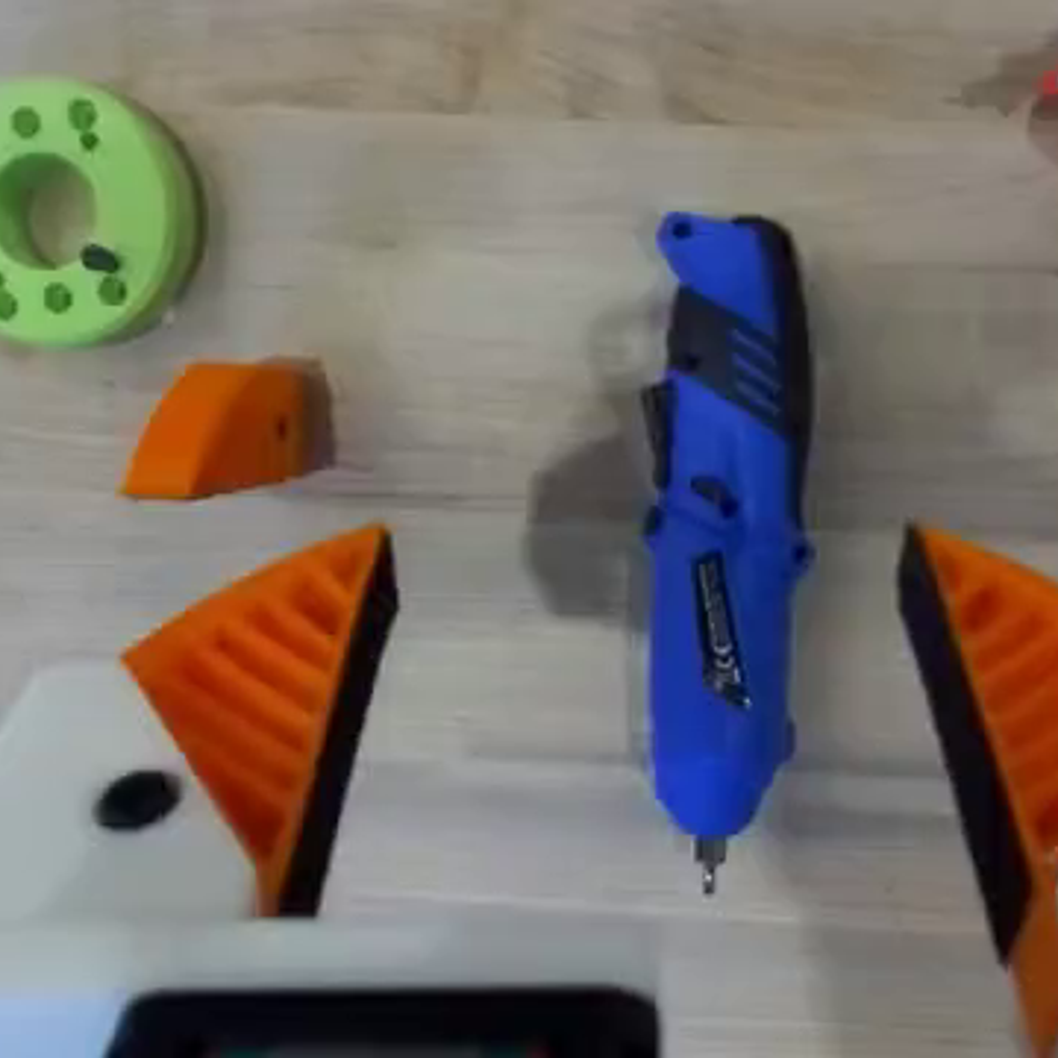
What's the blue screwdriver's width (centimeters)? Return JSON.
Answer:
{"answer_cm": 5.2}
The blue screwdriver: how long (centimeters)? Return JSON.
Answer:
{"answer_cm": 20.0}
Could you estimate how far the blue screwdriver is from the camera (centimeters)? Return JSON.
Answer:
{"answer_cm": 33.7}
